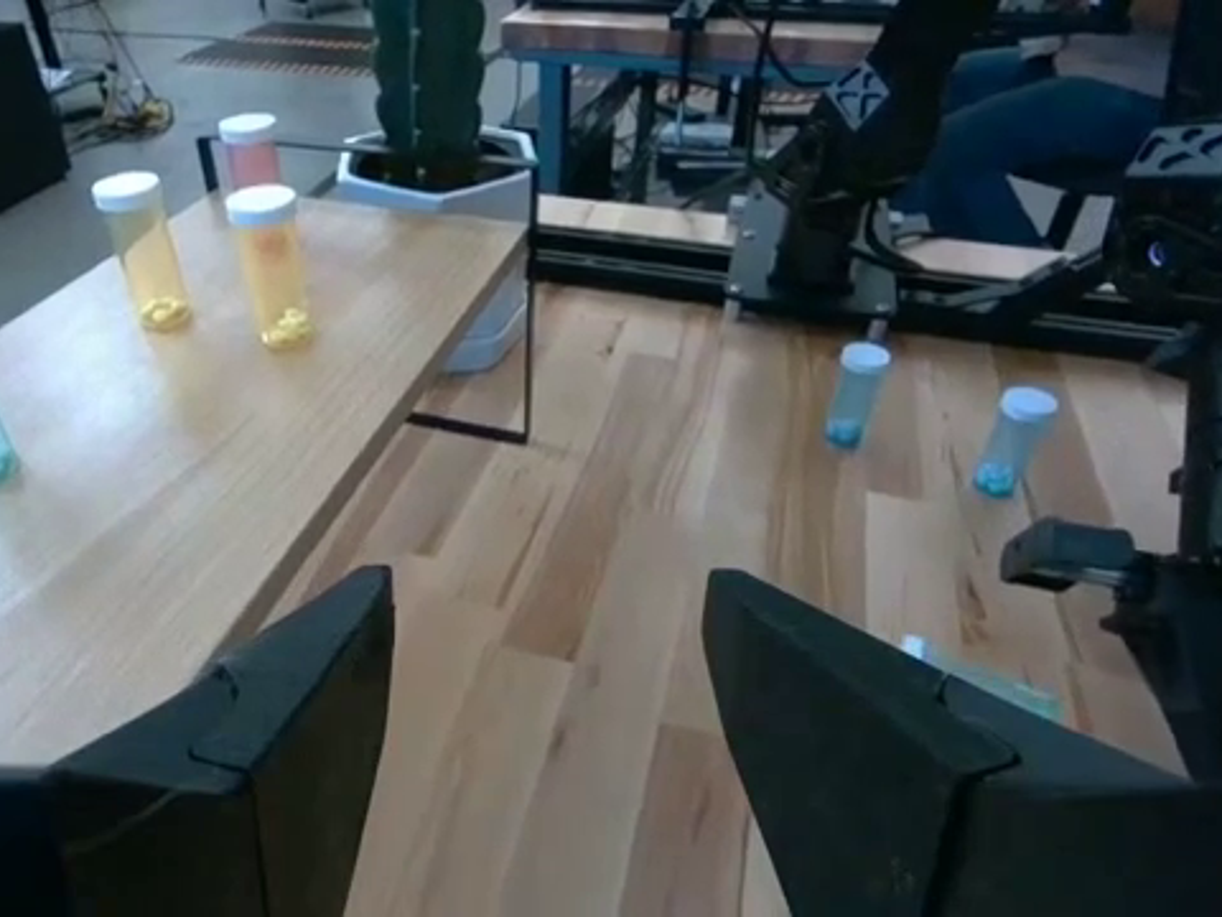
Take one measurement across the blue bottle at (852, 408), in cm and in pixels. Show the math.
Actual size ≈ 6.6 cm
Opposite edges: (843, 446), (869, 342)
Apparent size = √((869 - 843)² + (446 - 342)²) = 107 px
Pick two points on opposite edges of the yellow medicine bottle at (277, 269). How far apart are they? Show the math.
Actual size ≈ 6.5 cm
Opposite edges: (257, 188), (297, 346)
Apparent size = √((297 - 257)² + (346 - 188)²) = 163 px
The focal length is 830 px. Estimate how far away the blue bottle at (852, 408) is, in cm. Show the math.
Depth = focal length · actual size / apparent size = 830 · 6.6 / 107 = 51.2 cm
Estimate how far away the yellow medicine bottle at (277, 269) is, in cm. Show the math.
Depth = focal length · actual size / apparent size = 830 · 6.5 / 163 = 33.1 cm
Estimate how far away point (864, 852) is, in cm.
7.2
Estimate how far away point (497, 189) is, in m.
0.505
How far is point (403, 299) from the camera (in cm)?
37.7
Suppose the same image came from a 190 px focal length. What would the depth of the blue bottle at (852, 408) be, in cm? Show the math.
Depth = focal length · actual size / apparent size = 190 · 6.6 / 107 = 11.7 cm
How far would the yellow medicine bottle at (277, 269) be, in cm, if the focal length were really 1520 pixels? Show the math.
Depth = focal length · actual size / apparent size = 1520 · 6.5 / 163 = 60.6 cm
